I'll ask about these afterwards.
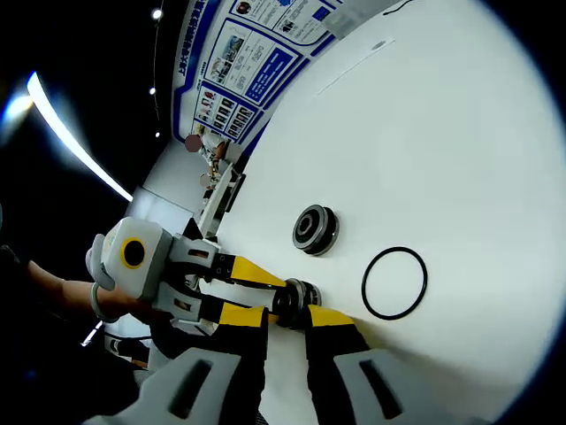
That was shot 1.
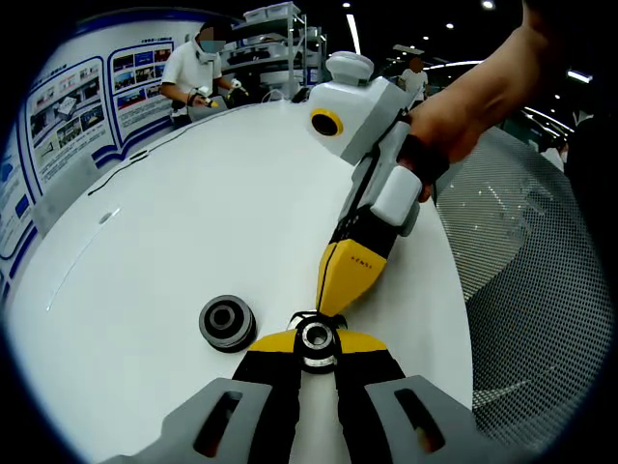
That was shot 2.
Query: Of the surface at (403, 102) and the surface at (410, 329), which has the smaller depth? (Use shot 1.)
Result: the surface at (410, 329)
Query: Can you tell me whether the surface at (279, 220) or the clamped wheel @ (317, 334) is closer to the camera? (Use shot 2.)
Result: the clamped wheel @ (317, 334)
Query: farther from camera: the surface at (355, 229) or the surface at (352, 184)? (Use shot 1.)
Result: the surface at (352, 184)
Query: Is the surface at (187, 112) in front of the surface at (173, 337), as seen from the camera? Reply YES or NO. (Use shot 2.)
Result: NO
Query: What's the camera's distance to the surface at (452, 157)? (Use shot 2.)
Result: about 14.8 centimeters
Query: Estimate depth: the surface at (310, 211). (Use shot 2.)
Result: about 24.8 centimeters
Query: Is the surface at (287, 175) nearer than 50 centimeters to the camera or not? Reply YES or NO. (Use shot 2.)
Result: YES
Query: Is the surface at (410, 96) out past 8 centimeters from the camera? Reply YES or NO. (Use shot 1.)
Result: YES
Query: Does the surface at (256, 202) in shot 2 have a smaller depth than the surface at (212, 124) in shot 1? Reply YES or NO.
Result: YES
